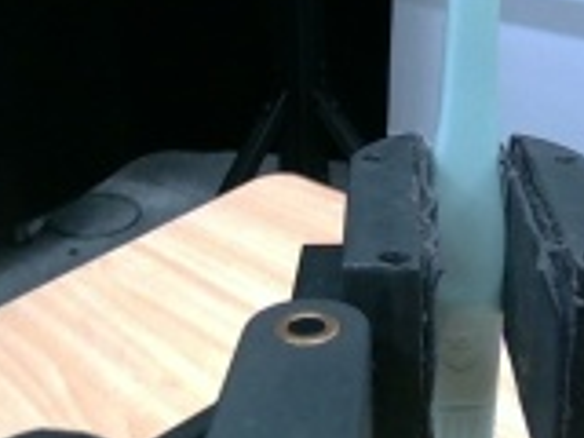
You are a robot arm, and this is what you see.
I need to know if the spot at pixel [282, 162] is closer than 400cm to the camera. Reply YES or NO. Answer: YES
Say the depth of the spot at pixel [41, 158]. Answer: It's 155.0cm away.
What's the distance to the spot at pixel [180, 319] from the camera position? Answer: It's about 47.6cm away.
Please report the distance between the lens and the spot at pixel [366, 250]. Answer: About 8.0cm from the camera.
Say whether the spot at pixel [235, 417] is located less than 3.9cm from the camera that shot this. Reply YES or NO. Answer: NO
